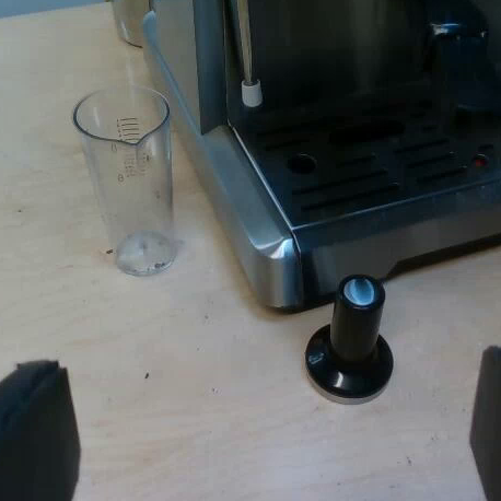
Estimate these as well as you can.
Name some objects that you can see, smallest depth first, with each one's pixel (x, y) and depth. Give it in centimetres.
1. black coffee tamper: [347, 360]; 36.0 cm
2. clear measuring cup: [124, 130]; 39.1 cm

